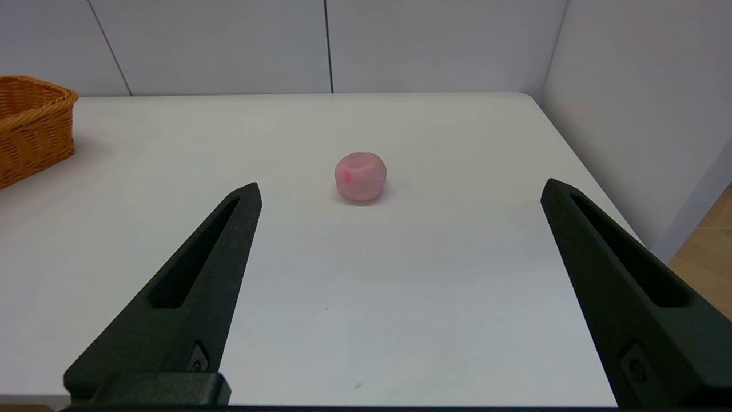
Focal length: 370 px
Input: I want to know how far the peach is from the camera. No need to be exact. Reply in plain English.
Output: About 40 centimetres.
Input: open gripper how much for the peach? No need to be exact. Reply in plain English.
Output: The peach: about 6 centimetres.
